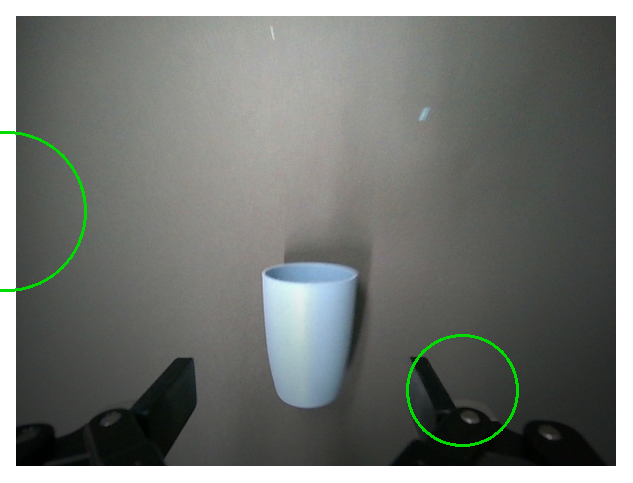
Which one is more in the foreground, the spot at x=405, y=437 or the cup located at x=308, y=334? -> The cup located at x=308, y=334.
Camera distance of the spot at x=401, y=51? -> 33.2 centimeters.
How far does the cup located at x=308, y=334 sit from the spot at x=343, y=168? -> 15.4 centimeters.
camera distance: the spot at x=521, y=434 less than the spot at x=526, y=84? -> Yes.
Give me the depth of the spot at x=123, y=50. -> 34.6 centimeters.
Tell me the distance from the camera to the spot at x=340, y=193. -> 33.7 centimeters.
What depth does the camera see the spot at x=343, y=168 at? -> 33.6 centimeters.
